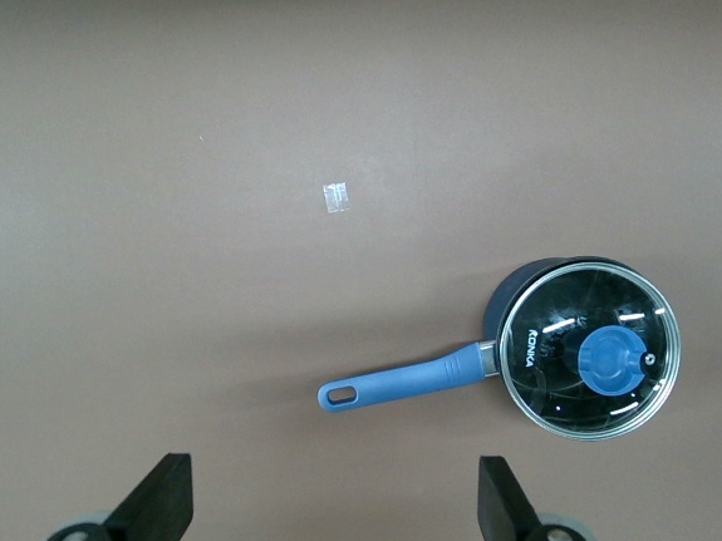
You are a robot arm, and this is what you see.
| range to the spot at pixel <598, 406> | 464 mm. |
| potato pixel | No potato visible. |
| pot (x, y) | <515, 291> |
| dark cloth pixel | Not visible. |
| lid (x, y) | <546, 378> |
